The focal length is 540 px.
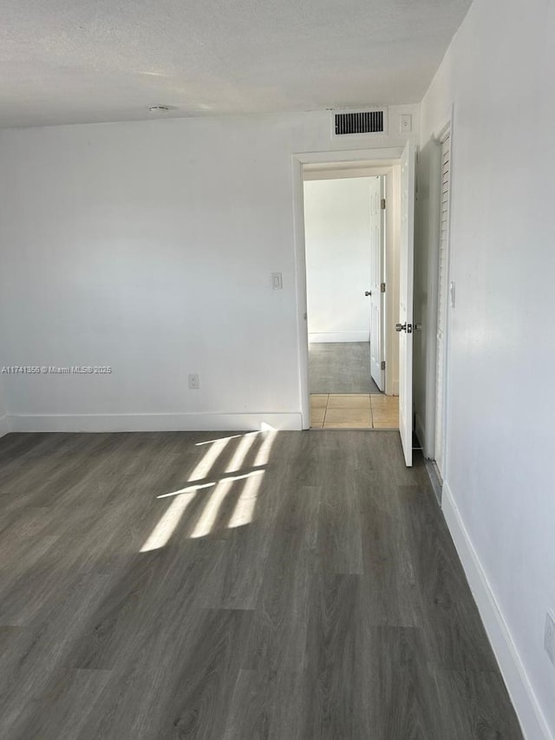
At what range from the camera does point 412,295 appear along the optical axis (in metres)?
3.31

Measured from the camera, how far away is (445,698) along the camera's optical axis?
1.75 m

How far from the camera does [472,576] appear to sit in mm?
2242

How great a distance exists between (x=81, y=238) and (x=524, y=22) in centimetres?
347

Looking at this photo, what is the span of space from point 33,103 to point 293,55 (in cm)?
175

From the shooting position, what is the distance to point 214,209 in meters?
4.05

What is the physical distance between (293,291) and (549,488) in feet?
9.62

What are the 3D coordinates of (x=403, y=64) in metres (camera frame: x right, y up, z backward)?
(0.67, 1.62, -2.85)

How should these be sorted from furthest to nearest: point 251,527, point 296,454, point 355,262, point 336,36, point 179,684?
point 355,262
point 296,454
point 251,527
point 336,36
point 179,684

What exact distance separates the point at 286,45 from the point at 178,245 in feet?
6.31

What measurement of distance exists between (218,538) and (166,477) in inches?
35.9

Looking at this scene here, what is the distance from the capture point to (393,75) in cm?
304

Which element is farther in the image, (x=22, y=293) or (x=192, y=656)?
(x=22, y=293)

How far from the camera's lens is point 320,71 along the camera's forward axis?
114 inches

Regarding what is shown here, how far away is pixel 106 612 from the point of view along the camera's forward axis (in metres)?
2.26

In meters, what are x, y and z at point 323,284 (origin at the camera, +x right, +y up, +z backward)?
(0.65, 1.22, -7.64)

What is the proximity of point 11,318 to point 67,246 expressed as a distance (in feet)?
2.57

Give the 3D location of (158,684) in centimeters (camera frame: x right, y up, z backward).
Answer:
(-42, -110, -188)

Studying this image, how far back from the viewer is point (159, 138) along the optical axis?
396 cm

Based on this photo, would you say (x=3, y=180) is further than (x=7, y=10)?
Yes

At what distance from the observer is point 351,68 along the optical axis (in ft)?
9.33

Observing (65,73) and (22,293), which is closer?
(65,73)

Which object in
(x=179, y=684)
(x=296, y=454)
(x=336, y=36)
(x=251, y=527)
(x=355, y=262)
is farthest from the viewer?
(x=355, y=262)
